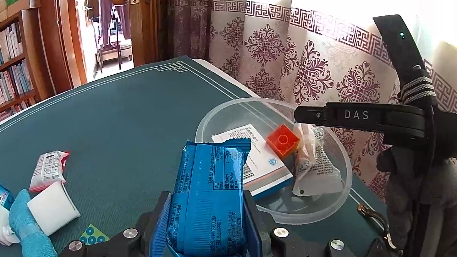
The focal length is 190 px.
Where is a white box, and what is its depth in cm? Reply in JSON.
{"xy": [264, 173], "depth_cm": 21.7}
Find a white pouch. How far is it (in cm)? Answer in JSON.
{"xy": [316, 173], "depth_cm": 21.6}
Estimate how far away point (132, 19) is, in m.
0.446
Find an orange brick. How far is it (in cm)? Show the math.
Position in the image: (283, 141)
Opposite edges: (273, 130), (292, 152)
Size in the image = √((292 - 273)² + (152 - 130)²) = 29 px
True size ≈ 3.6 cm
Depth = focal length · true size / size in the image = 190 · 3.6 / 29 = 23.6 cm
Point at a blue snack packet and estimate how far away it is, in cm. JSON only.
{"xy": [211, 201], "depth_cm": 10.6}
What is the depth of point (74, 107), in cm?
33.5
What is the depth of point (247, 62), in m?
0.588
